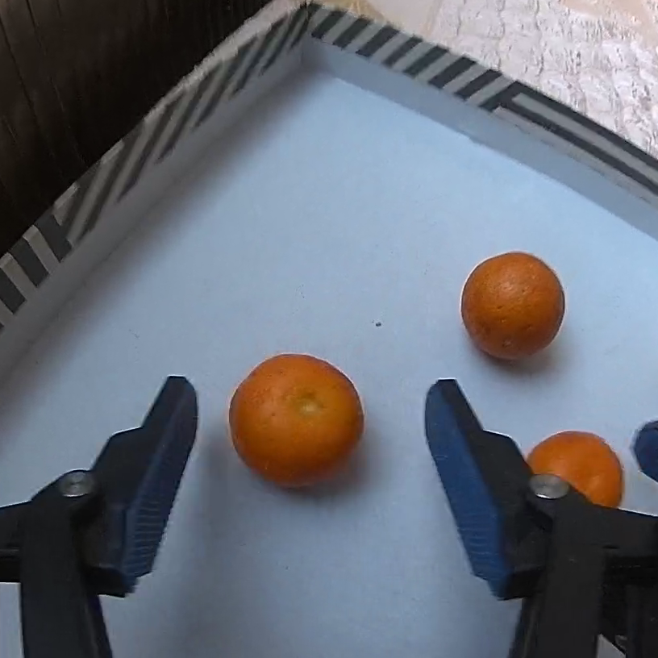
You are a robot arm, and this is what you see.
Q: Quick one: the large orange at 295,413 wider than 7.4 cm? Answer yes or no.
A: no
Q: From where the camera sits, is the chevron-striped cardboard tray at 317,194 closer or farther than the large orange at 295,413?
A: farther
Q: When the chevron-striped cardboard tray at 317,194 is moved to the large orange at 295,413, is the motion up or down in the image?
A: down
